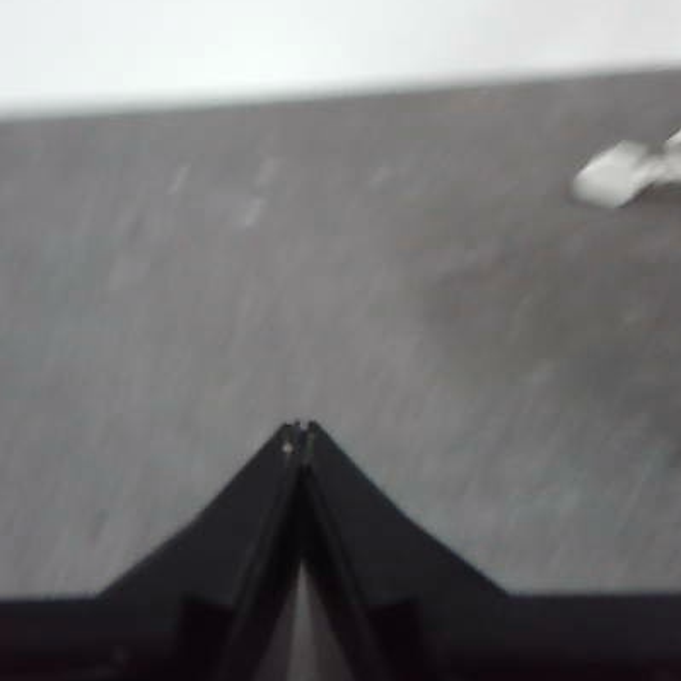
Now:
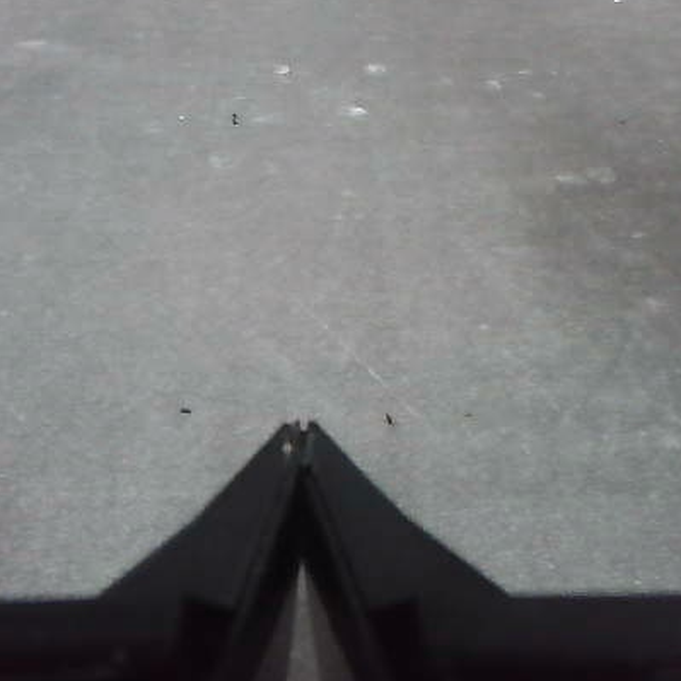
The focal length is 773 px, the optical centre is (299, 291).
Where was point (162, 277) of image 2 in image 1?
[73, 391]
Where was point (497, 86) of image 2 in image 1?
[378, 184]
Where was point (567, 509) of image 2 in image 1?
hidden
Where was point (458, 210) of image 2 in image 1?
[355, 300]
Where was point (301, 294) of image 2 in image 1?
[212, 394]
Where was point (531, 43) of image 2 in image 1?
[407, 142]
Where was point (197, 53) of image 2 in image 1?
[93, 171]
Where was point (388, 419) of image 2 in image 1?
hidden
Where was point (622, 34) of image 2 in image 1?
[486, 129]
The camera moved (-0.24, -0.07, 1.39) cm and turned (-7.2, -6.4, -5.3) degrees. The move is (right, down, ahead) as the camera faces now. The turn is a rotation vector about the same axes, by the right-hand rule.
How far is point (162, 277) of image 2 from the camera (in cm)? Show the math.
Match in image 1: (73, 391)
Lens distortion: small
Without the rotation = (73, 391) rotated by (7.2, 6.4, 5.3) degrees = (162, 275)
Disparity in y = 275 − 277 = -2 px, too small to triangulate
Depth by eye ≈ 33.4 cm
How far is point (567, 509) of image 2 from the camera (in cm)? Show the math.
Match in image 1: hidden, so can't triangulate
Depth by eye ≈ 24.1 cm
